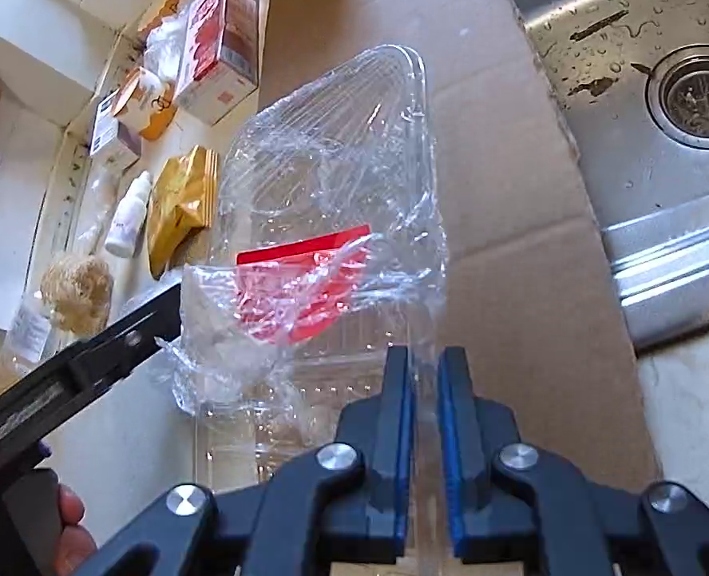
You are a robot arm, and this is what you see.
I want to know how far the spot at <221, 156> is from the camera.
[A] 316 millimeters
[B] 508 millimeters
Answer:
[A] 316 millimeters
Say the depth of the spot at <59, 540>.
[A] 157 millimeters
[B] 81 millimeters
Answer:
[A] 157 millimeters
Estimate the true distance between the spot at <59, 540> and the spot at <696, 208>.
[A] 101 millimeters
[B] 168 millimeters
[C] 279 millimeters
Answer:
[C] 279 millimeters
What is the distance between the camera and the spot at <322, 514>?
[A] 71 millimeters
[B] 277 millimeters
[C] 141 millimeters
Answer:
[A] 71 millimeters
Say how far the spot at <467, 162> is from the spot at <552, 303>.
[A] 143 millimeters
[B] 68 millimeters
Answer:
[B] 68 millimeters
